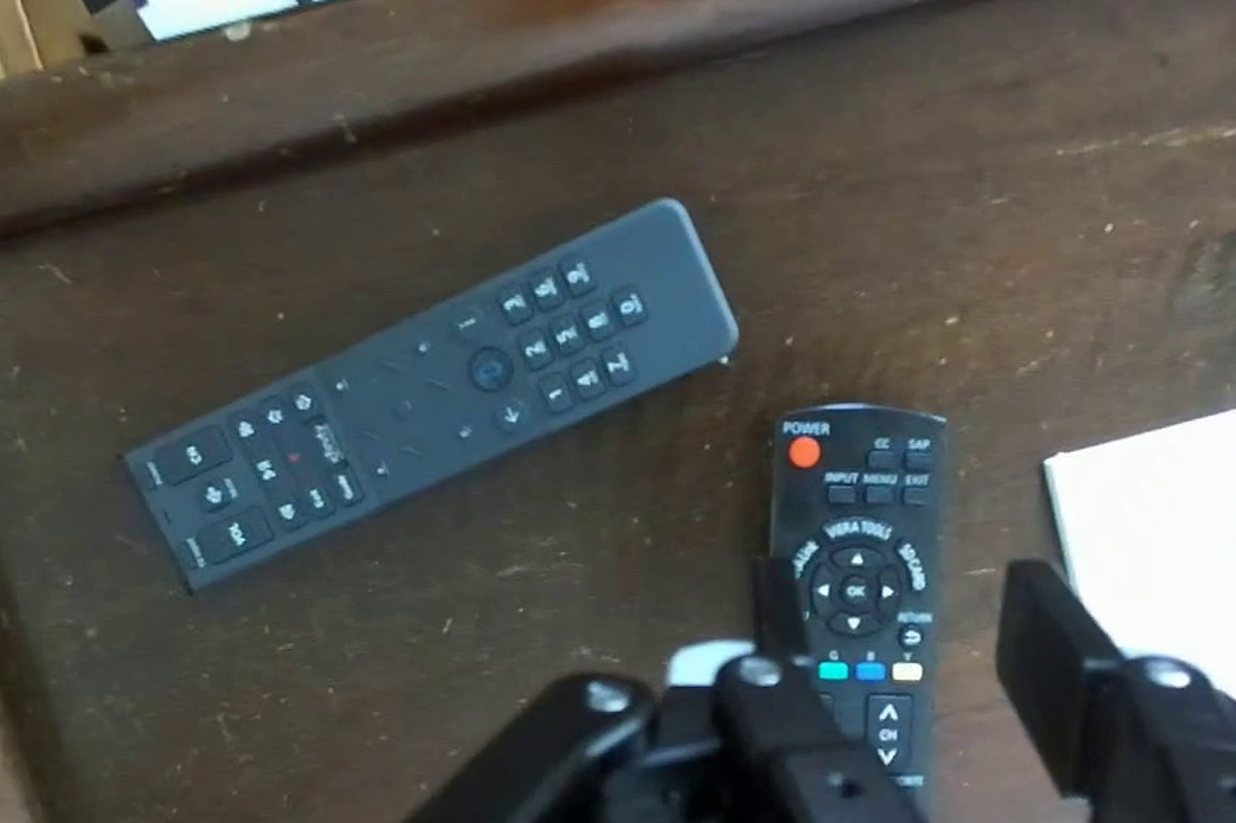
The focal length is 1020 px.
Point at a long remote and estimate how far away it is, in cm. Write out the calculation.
Location: (598, 321)
Edges: (159, 525), (710, 269)
Size in the image = sqrt((710 - 159)**2 + (525 - 269)**2) = 608 px
Physical size ~ 16.8 cm
Distance = focal length * physical size / size in the image = 1020 * 16.8 / 608 = 28.2 cm
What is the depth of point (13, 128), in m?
0.27
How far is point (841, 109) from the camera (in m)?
0.30
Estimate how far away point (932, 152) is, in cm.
29.9
